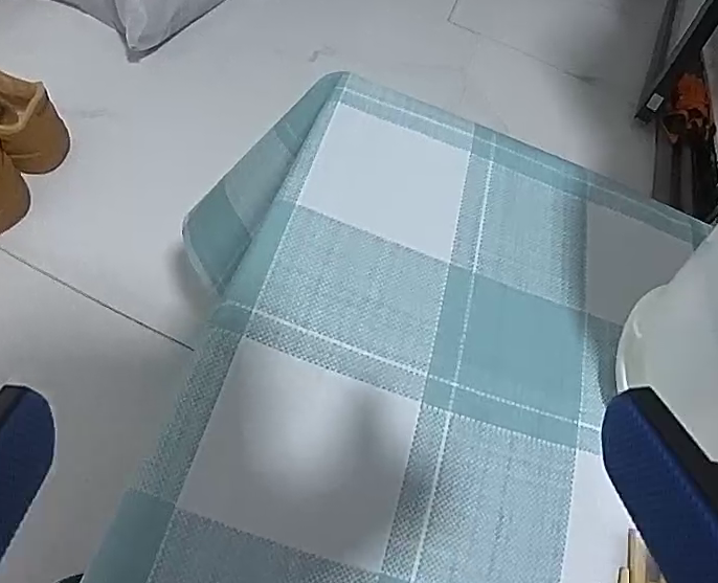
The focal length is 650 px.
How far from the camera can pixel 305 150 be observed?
1.000 ft

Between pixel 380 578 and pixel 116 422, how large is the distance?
1.603 feet

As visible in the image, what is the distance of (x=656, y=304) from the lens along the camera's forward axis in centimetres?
26.7

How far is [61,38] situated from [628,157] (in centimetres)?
96.4

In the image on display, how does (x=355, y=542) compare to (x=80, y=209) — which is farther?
(x=80, y=209)

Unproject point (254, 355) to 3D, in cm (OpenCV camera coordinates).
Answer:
(-3.9, 2.5, 24.4)

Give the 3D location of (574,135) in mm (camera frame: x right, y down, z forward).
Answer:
(368, -257, 1033)

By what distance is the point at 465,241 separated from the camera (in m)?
0.301

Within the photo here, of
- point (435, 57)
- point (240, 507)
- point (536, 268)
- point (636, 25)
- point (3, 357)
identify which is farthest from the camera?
point (636, 25)

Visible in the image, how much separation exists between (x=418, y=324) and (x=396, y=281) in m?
0.022

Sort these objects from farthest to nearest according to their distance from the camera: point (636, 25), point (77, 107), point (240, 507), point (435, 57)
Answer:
point (636, 25) → point (435, 57) → point (77, 107) → point (240, 507)

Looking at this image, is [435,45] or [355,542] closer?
[355,542]

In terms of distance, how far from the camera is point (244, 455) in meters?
0.224

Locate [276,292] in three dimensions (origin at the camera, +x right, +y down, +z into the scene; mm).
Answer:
(-33, 1, 261)

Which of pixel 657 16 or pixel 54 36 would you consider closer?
pixel 54 36

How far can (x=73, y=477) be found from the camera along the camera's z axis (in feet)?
1.925

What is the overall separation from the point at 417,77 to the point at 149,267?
1.799 feet

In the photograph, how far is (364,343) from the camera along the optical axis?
0.851 ft

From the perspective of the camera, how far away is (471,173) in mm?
325

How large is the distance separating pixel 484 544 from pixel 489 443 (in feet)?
0.137

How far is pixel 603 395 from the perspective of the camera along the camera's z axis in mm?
277

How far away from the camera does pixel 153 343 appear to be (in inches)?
26.79

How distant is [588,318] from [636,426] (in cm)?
21.0
